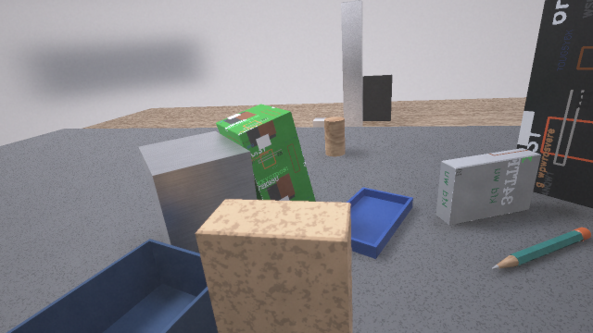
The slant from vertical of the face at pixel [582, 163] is 0 degrees.
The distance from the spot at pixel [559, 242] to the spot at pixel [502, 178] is 0.060 meters.
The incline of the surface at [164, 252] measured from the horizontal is 90 degrees.
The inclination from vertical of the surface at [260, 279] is 0 degrees.
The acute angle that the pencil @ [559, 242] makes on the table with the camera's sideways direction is 20 degrees.
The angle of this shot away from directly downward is 69 degrees.
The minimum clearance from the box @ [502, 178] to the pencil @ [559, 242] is 0.041 meters.
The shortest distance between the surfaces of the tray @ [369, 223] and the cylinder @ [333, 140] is 0.129 meters.
